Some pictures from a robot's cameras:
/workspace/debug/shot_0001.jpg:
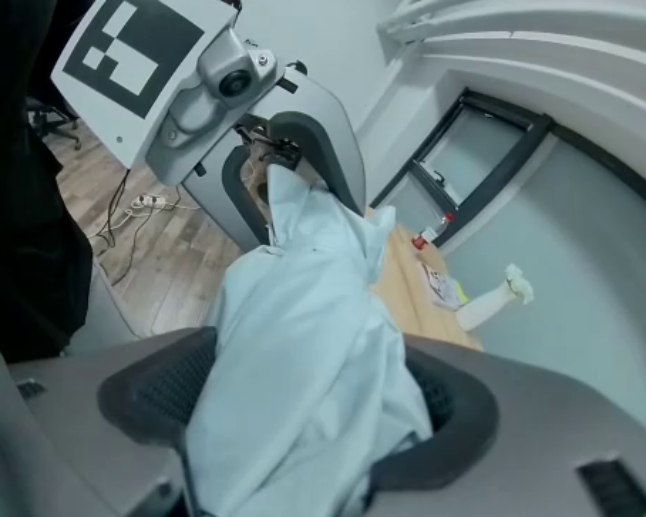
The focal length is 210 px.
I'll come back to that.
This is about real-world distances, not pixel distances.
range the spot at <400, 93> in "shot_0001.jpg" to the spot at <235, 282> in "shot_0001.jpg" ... 246 centimeters.
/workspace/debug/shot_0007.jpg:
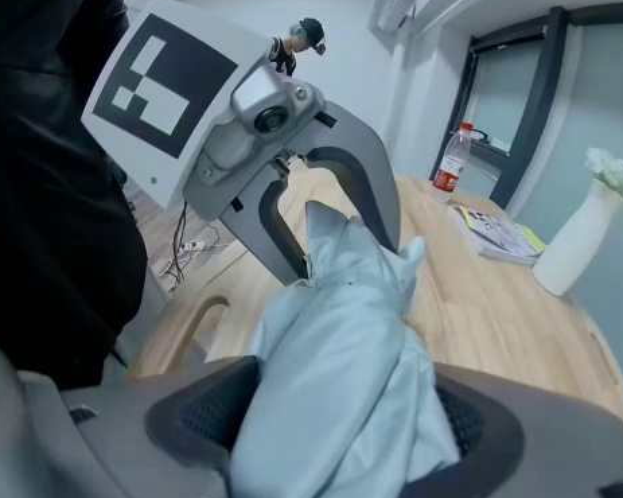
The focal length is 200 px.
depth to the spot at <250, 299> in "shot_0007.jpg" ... 21 centimeters.
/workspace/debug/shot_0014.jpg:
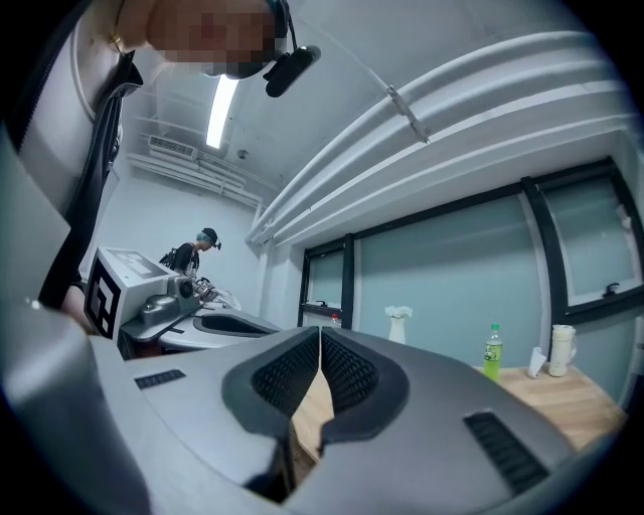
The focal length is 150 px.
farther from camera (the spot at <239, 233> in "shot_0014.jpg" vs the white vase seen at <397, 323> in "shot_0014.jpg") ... The spot at <239, 233> in "shot_0014.jpg".
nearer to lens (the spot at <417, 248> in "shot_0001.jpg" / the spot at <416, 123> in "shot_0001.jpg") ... The spot at <417, 248> in "shot_0001.jpg".
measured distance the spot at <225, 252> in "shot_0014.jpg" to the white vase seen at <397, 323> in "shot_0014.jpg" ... 252 centimeters.
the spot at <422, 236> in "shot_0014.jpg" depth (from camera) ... 107 centimeters.
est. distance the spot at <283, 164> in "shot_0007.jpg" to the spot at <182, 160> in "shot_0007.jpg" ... 6 centimeters.
